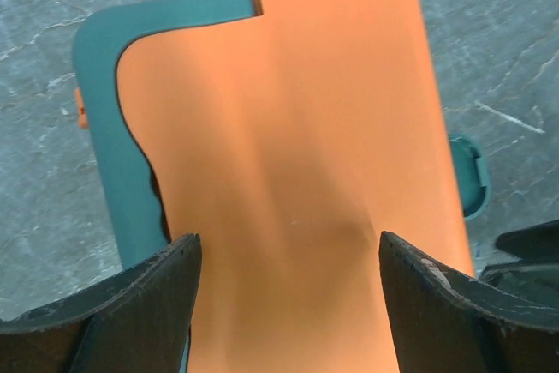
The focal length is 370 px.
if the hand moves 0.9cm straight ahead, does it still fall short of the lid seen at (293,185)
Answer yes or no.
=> yes
